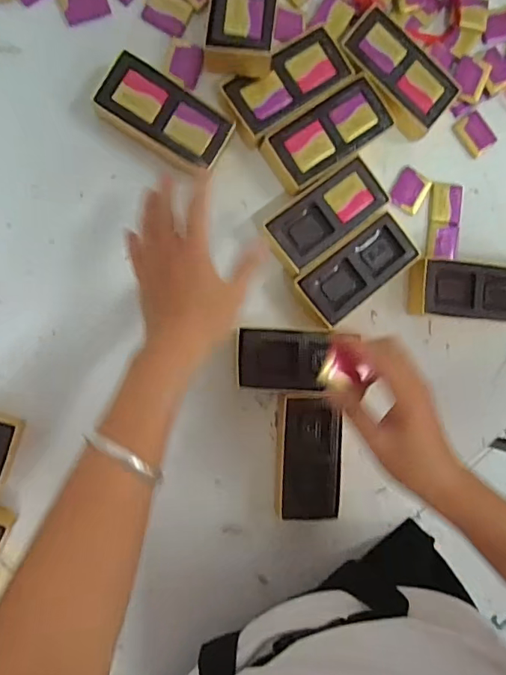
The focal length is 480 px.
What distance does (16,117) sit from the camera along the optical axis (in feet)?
1.39

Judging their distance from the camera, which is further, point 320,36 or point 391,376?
point 320,36

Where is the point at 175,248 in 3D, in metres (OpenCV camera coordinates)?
(-0.056, -0.064, 0.346)

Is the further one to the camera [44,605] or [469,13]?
[469,13]

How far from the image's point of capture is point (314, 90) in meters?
0.44

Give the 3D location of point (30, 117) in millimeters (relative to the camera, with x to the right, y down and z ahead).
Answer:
(-197, -194, 426)

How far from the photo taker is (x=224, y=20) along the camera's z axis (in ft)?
1.29

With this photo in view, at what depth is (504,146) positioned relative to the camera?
1.628ft

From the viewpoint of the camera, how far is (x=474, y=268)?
1.531ft

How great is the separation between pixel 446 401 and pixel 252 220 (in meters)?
0.27

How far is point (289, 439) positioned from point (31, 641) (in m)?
0.25

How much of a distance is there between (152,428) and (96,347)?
15.7 cm

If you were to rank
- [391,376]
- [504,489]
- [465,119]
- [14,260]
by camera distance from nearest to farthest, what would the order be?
1. [391,376]
2. [14,260]
3. [465,119]
4. [504,489]

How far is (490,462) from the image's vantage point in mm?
1368

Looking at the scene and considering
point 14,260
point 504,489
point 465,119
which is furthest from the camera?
point 504,489

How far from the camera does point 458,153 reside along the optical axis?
0.49 m

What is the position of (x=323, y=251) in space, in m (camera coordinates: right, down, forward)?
(0.065, -0.078, 0.440)

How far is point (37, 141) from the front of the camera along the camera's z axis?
0.43 meters

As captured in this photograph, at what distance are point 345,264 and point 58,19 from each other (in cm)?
33.7

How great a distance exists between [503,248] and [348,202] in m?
0.19

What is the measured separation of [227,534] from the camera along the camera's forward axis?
0.46 m

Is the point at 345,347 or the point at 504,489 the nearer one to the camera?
the point at 345,347

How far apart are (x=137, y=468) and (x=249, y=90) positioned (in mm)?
335
